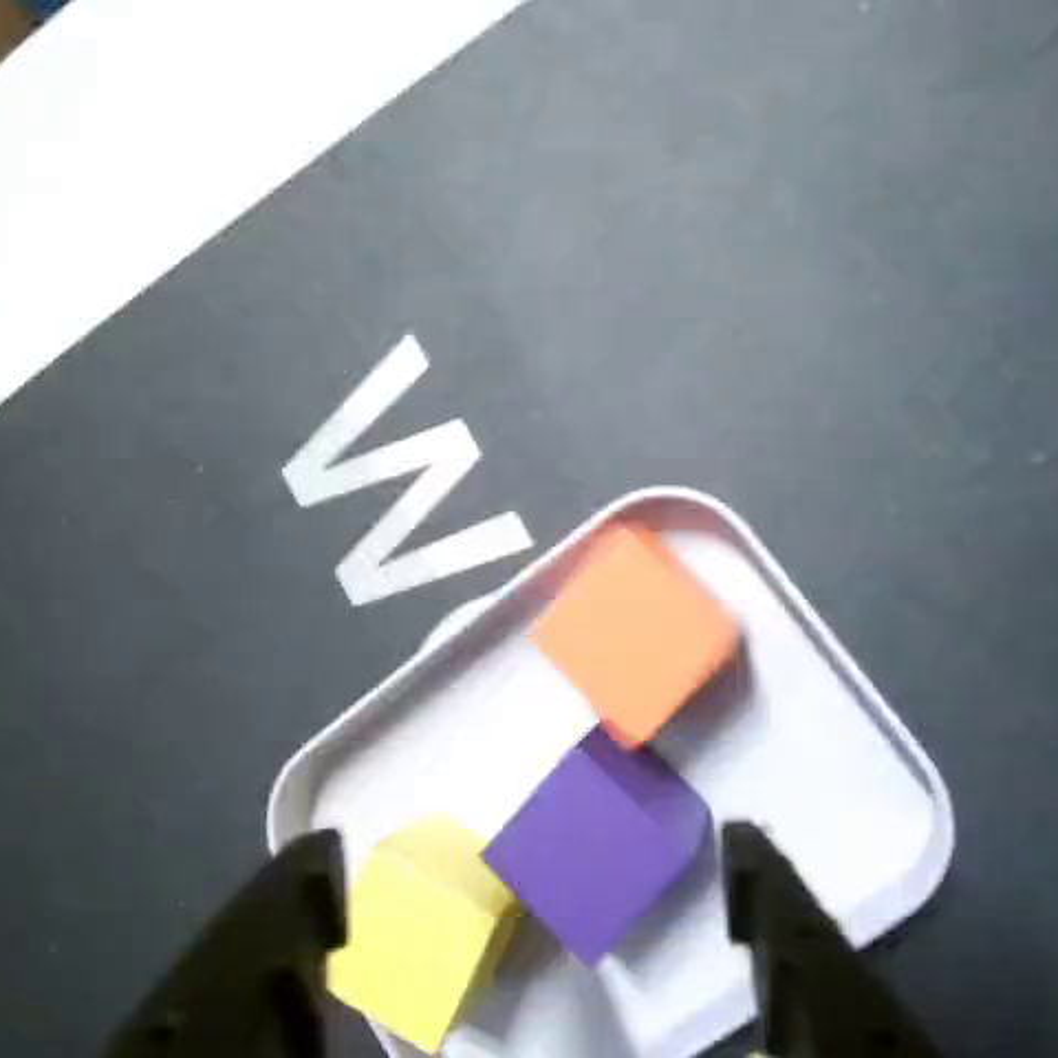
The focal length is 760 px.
Prompt: If the wrist rolled 180 degrees so the camera is upside down, would the orange block at (638, 629) show up to the left or right of the yellow block at (426, 924)?
(A) right (B) left
Response: B

Prompt: To touch the purple block at (591, 849) and then the yellow block at (426, 924), should the gripper travel to the left or right?
(A) right (B) left
Response: B

Prompt: Which vertical edge of the picture, right or left, is furthest from the tray at (847, 772)?
(A) left (B) right
Response: A

